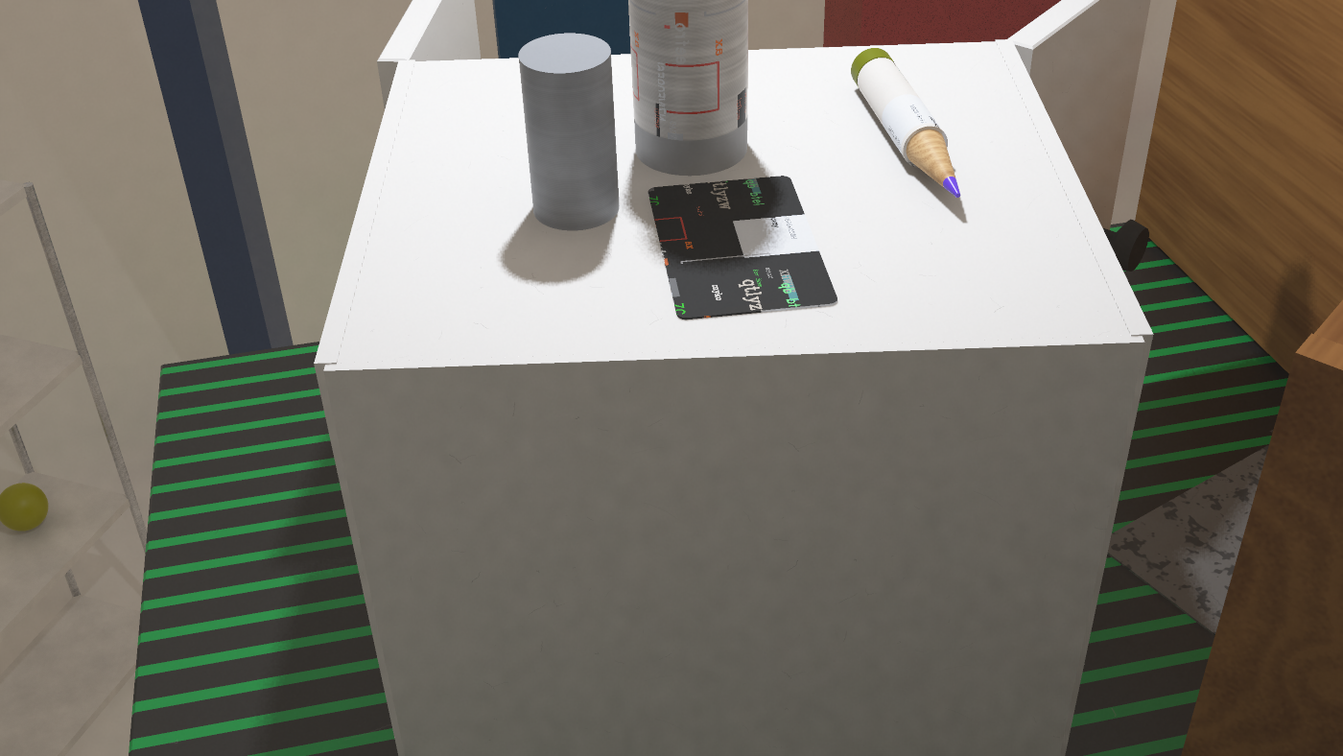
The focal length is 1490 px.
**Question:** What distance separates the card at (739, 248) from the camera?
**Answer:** Maybe 52.0 cm.

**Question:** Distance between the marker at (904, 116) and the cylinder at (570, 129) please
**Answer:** Straight line: 13.4 cm.

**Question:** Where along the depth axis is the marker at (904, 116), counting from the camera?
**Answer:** Depth: 56.3 cm.

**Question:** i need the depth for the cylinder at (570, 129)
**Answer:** It's 51.0 cm away.

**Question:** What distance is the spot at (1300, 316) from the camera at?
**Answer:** It's about 89.6 cm away.

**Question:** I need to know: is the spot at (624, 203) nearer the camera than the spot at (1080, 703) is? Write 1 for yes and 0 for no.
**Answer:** 1

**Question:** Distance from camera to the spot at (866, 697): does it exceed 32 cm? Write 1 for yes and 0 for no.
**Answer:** 1

